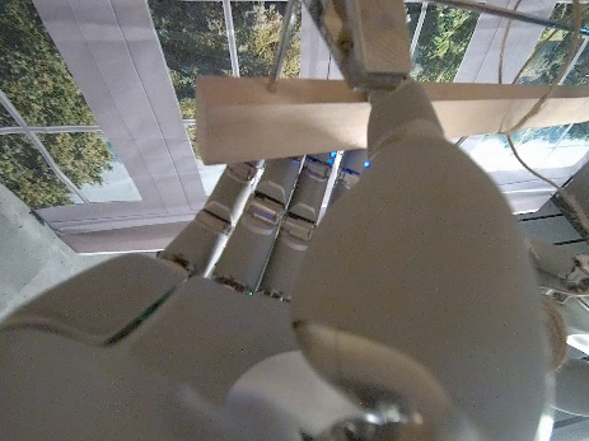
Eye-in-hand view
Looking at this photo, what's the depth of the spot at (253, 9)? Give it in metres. I'd estimate 0.46 m.
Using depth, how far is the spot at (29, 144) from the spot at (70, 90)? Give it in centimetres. Roughly 16 cm in a straight line.
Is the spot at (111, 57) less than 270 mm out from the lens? No.
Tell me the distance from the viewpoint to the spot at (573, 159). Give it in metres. It's roughly 0.82 m from the lens.
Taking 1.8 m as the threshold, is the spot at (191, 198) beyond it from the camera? No.
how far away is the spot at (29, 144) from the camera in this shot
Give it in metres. The spot at (29, 144) sits about 0.59 m away.
